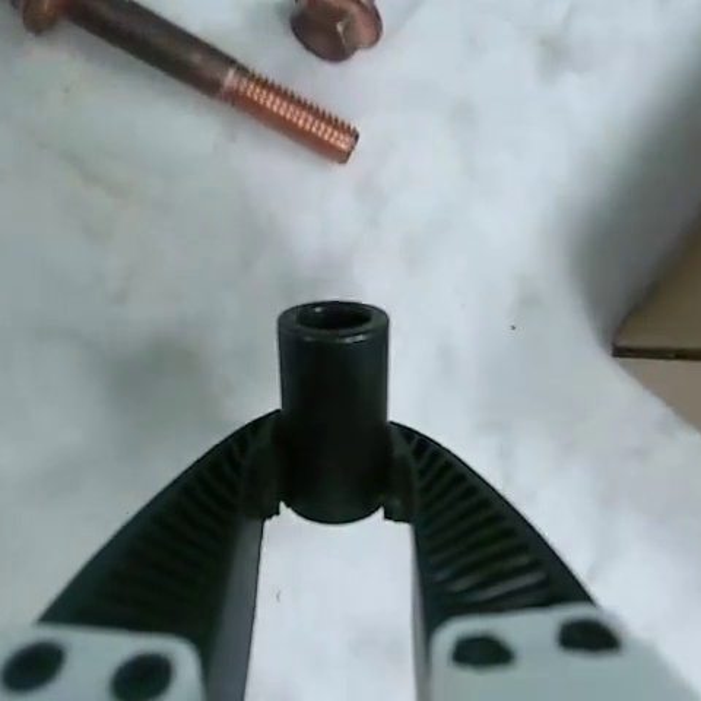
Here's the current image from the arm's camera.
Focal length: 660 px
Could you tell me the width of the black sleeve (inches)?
~0.8 inches
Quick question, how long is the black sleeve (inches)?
~1.6 inches
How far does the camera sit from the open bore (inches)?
~4.9 inches
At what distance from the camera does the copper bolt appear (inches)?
~5.2 inches
